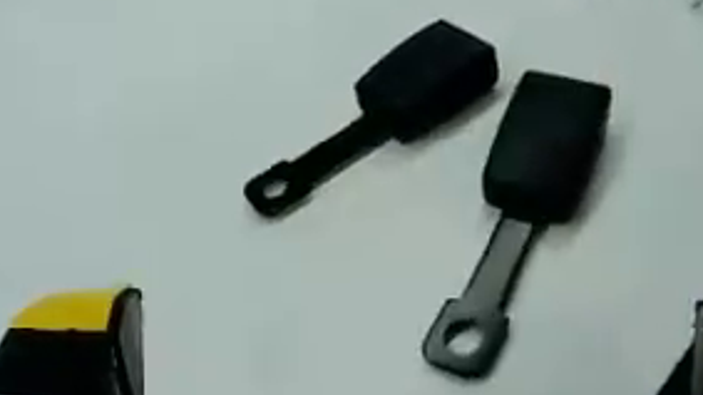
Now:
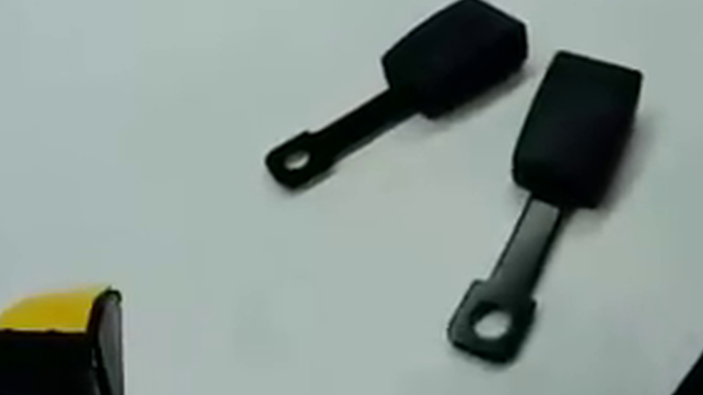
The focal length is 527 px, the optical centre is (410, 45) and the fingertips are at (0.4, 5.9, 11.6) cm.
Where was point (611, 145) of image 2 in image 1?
[581, 161]
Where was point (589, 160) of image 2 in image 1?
[559, 176]
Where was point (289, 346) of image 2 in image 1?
[270, 369]
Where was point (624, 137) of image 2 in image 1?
[594, 152]
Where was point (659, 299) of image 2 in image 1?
[631, 309]
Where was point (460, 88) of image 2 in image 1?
[433, 111]
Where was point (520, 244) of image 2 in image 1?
[492, 262]
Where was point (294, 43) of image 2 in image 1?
[272, 74]
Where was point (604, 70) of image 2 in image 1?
[573, 87]
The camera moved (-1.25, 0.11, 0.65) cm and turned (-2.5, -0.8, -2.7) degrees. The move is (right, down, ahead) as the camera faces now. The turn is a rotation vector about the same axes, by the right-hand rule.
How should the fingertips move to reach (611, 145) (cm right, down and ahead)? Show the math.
Same point in image 1: (581, 161)
Lens distortion: too large to triangulate
Depth by eye: about 22.2 cm
Right of the camera: about 9.0 cm
Down from the camera: about 4.5 cm
From the fingertips = (right, down, depth) - fingertips = (9.0, 4.5, 22.2) - (0.4, 5.9, 11.6) = (8.6, -1.4, 10.6) cm
Between the fingers? no
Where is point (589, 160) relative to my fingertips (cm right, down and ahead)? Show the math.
Same point in image 1: (559, 176)
Lens distortion: too large to triangulate
Depth by eye: about 21.9 cm
Right of the camera: about 7.9 cm
Down from the camera: about 5.1 cm
From the fingertips = (right, down, depth) - fingertips = (7.9, 5.1, 21.9) - (0.4, 5.9, 11.6) = (7.5, -0.8, 10.3) cm
Between the fingers? no
